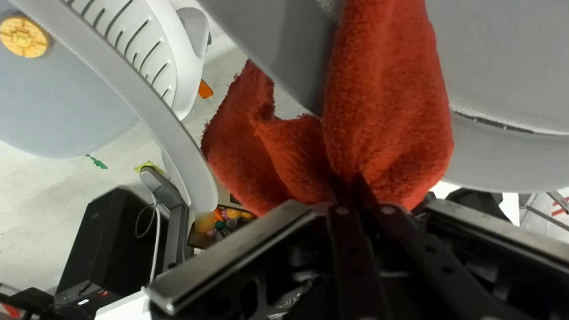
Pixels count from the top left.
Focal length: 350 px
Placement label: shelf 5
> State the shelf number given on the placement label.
The placement label gives shelf number 5.
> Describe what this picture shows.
A gripper is holding a reddish-orange cloth near smooth grey and white curved surfaces, with a pale floor and a black box-shaped object in view.
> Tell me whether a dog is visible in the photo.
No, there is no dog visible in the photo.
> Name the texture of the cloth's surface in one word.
Fuzzy
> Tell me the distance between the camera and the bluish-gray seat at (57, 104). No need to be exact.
About 0.73 m.
